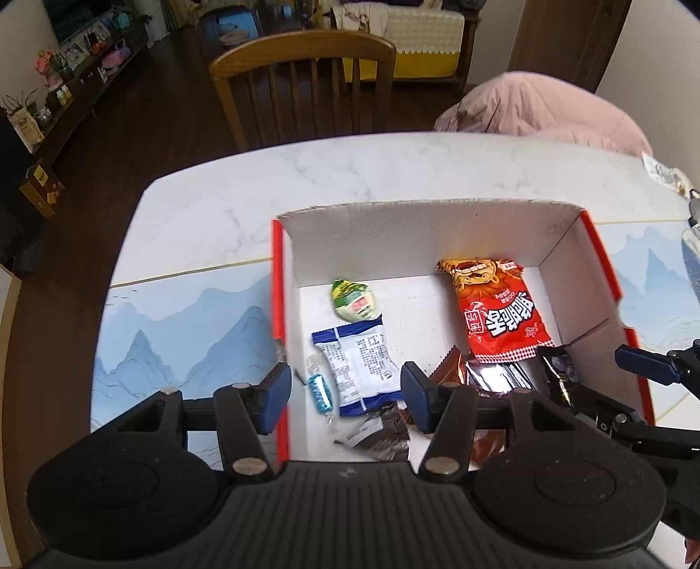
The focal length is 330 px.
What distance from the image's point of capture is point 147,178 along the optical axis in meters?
1.497

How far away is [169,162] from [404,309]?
5.831 ft

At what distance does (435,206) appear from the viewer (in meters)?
0.246

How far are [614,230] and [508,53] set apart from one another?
197.3 cm

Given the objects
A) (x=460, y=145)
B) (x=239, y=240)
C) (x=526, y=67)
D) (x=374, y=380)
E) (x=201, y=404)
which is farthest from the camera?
(x=526, y=67)

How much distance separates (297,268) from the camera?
29.6 centimetres

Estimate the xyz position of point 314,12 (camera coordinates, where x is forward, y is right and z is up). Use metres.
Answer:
(1.768, -0.227, 2.086)

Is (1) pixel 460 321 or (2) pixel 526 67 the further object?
(2) pixel 526 67

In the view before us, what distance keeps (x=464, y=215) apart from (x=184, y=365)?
0.300 m

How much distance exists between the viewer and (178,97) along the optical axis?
1.906 metres

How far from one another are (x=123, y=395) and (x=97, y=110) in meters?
3.205

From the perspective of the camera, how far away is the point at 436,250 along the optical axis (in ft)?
0.974

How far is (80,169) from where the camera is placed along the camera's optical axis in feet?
5.242

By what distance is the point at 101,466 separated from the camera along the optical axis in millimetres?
49

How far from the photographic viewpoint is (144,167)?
5.058ft

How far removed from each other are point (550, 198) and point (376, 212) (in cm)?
31.9

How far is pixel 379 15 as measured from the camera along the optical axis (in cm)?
121.7

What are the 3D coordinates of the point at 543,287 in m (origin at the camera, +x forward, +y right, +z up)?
(0.328, 0.227, 0.005)

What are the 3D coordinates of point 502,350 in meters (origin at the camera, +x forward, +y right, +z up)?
(0.266, 0.140, -0.052)

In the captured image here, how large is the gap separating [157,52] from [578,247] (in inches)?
168.42

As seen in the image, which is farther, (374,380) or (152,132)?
(152,132)

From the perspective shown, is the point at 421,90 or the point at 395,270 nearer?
the point at 395,270

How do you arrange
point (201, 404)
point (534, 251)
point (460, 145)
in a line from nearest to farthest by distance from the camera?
point (201, 404), point (534, 251), point (460, 145)
